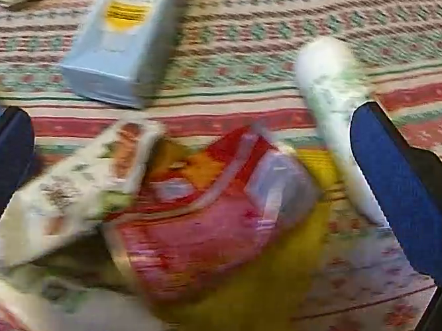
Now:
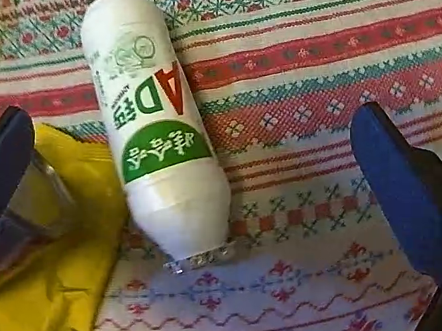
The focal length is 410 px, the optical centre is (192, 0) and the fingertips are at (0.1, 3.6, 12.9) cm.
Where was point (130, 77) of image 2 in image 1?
[357, 92]
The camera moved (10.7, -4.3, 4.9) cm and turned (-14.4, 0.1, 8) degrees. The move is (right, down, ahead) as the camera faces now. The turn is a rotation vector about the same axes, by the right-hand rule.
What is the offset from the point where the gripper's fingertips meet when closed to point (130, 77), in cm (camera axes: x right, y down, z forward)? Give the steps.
Match in image 1: (357, 92)
Lens distortion: too large to triangulate
Estimated depth: about 14.6 cm
Right of the camera = (x - centre x) * depth / focal length = (130 - 192) * 14.6 / 410 = -2.2 cm
Down from the camera = (y - centre y) * depth / focal length = (77 - 0) * 14.6 / 410 = 2.7 cm
From the fingertips = (right, down, depth) - fingertips = (-2.2, 2.7, 14.6) - (0.1, 3.6, 12.9) = (-2.3, -0.9, 1.7) cm
Between the fingers? no
